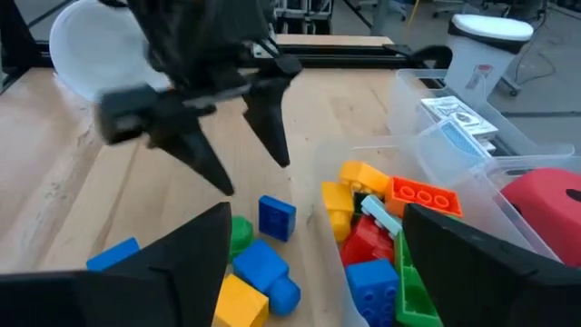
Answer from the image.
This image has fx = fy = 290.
Q1. A hand reaching in from which edge of the photo is less likely to knock the orange block @ <408, 191>, right or left?
A1. left

Q2. If the small blue block @ <277, 213> slides left in the image, does the sideways gap between it and the green block @ <416, 313> get smaller?
A2. no

Q3. Suppose the image is rotated so its left edge becomes the top edge. Would the orange block @ <408, 191> be below or above the small blue block @ <277, 213>?
A3. below

